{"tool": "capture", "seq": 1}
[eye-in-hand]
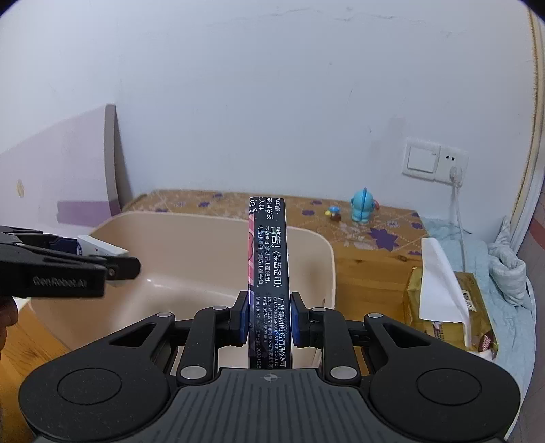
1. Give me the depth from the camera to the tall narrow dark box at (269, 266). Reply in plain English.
Somewhere near 13.0 cm.
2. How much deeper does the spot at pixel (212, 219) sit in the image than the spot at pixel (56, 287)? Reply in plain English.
My estimate is 18.9 cm.
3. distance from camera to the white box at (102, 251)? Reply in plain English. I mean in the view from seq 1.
About 17.8 cm.
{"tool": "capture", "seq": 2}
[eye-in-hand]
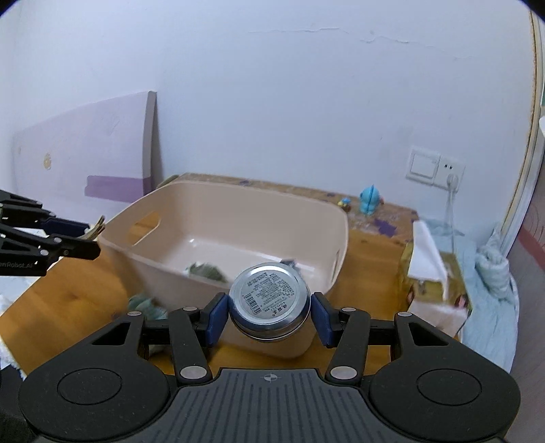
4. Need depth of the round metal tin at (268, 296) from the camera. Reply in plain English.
It's roughly 12.7 cm from the lens.
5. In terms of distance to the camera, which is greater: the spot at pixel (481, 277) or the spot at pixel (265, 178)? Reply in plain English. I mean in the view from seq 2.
My answer is the spot at pixel (265, 178).
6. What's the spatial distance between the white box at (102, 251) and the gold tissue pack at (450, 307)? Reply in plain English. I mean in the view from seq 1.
I get 34.3 cm.
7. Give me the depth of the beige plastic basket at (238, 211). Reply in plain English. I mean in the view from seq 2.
Looks like 41.5 cm.
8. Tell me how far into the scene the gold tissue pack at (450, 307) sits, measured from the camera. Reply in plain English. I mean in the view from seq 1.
The depth is 22.1 cm.
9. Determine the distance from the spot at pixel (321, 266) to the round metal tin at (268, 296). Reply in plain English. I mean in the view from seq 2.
Somewhere around 27.9 cm.
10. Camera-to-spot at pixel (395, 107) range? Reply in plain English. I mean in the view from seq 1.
Estimated at 45.5 cm.
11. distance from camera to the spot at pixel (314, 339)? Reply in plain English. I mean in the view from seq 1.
Around 9.5 cm.
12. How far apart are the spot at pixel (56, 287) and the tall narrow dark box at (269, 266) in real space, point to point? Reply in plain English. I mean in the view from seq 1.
They're about 12.5 cm apart.
